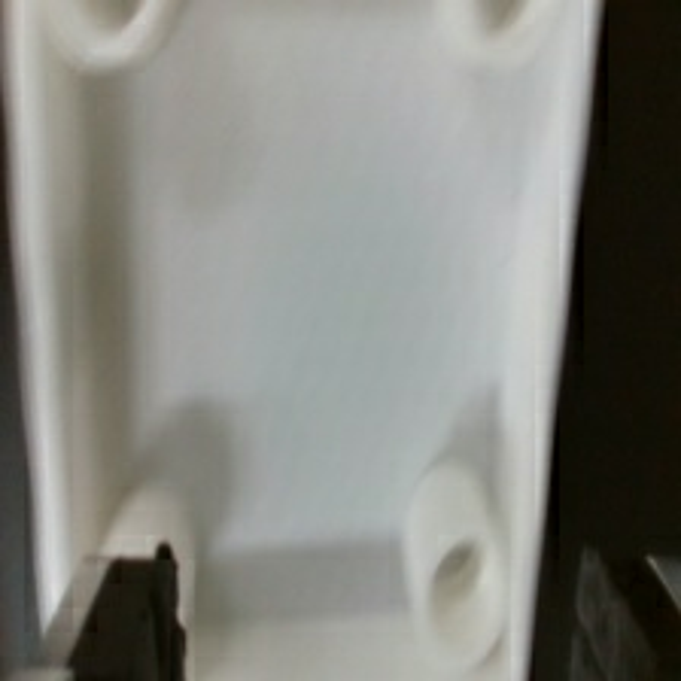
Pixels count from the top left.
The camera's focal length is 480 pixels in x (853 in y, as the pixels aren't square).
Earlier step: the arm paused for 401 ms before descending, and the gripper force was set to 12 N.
Estimate the distance from the camera to the point @ <305, 275>. Roughly is fine. Tell me briefly.
That's 0.17 m.

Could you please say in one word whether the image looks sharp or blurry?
Blurry

For this image, determine the depth of the socket @ <457, 557>. Roughly is fine. Tell me briefly.
Roughly 0.19 m.

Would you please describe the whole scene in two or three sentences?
A white, open, box-like piece with raised edges fills most of the view, and it has hollow round posts near its corners. The area to its right is very dark. Dark parts that look like gripper fingers show at the bottom left and bottom right.

Do you think pixel <117, 180> or pixel <348, 652> is closer to the camera? Tell me briefly.
Pixel <117, 180> is in front.

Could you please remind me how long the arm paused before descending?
The arm paused for 401 ms before descending.

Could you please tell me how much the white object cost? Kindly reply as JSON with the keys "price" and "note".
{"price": null, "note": "The price can't be told from the photo."}

